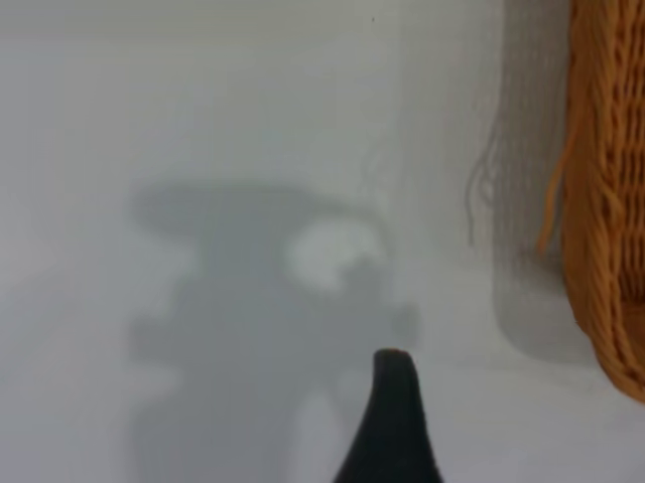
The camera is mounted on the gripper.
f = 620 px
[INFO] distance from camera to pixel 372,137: 352 mm.
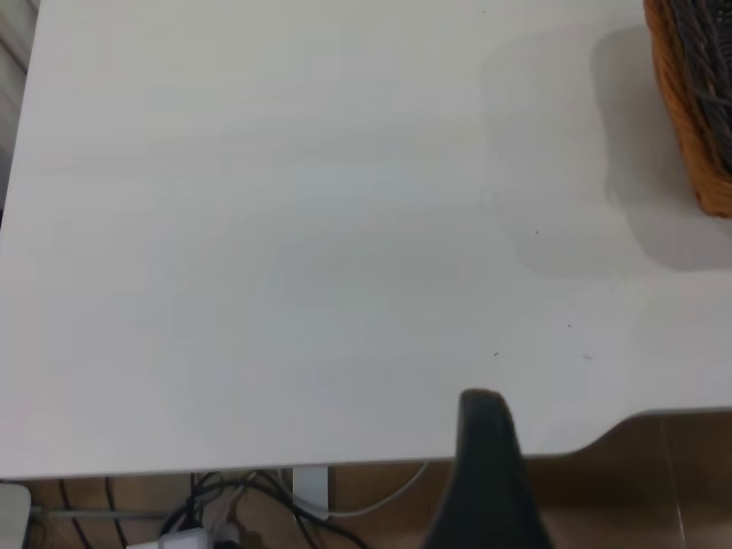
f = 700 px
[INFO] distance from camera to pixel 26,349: 504 mm.
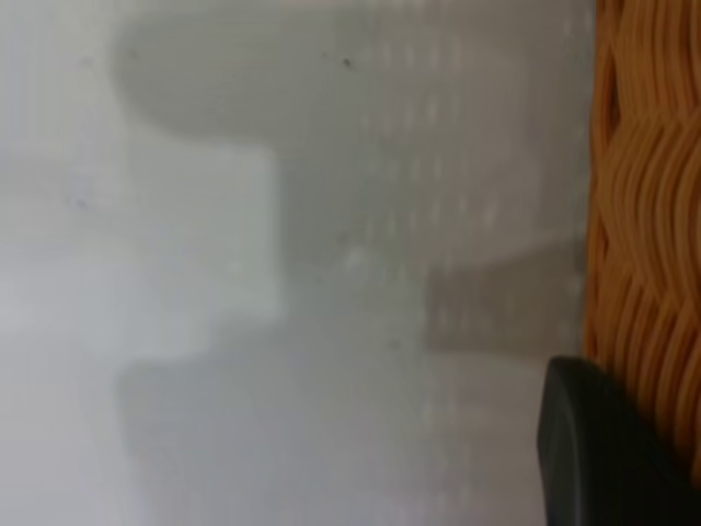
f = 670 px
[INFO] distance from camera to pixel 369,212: 161 mm.
